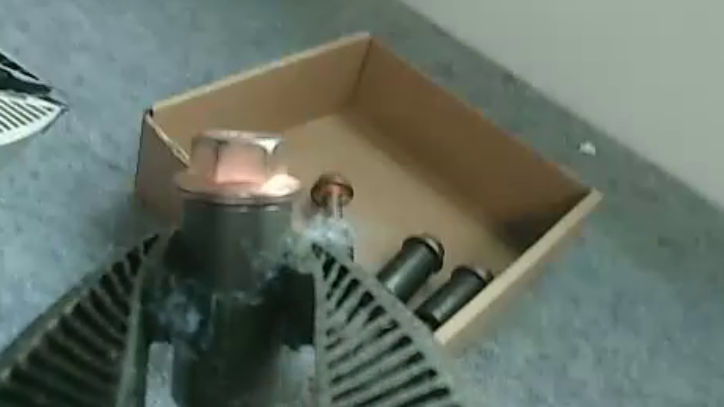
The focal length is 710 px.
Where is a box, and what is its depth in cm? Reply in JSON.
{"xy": [432, 167], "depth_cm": 39.1}
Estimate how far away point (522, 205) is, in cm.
35.8
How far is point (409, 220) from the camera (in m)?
0.357
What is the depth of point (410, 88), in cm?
38.6
